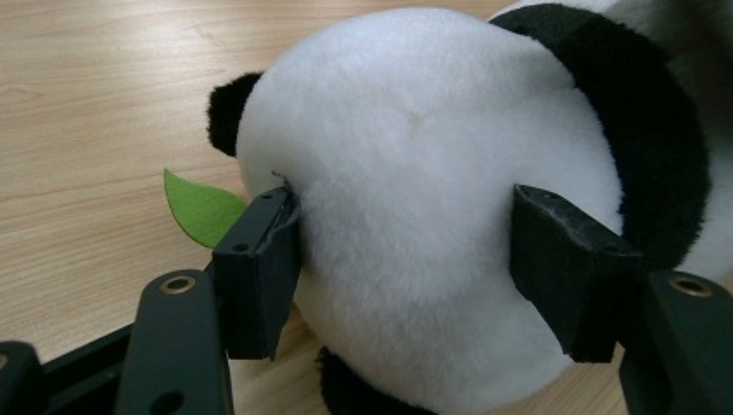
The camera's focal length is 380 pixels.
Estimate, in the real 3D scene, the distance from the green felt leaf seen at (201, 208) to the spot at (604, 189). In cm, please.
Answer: roughly 16 cm
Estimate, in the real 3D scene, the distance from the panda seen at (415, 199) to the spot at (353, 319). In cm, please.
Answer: roughly 3 cm
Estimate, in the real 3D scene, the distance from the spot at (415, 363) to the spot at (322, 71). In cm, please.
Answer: roughly 9 cm
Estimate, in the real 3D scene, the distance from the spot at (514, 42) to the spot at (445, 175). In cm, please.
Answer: roughly 5 cm
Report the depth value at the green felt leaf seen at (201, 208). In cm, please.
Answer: I'd estimate 17 cm.
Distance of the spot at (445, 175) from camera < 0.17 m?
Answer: Yes
